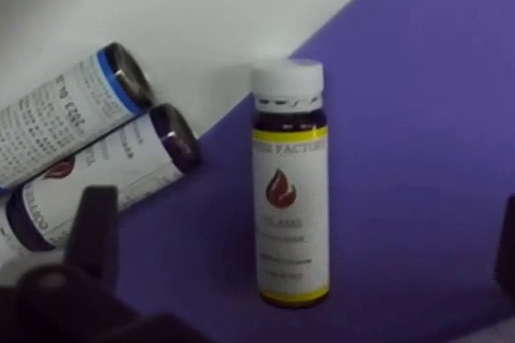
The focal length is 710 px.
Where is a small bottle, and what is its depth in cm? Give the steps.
Location: (289, 119)
Edge pixels: (287, 59), (294, 307)
Span in the image = sqrt((294 - 287)^2 + (307 - 59)^2) = 248 px
Physical span ≈ 7.9 cm
Depth = focal length * physical span / span in the image = 710 * 7.9 / 248 = 22.6 cm
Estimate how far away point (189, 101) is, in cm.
24.0
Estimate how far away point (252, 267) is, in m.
0.25
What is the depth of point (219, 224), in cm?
24.9
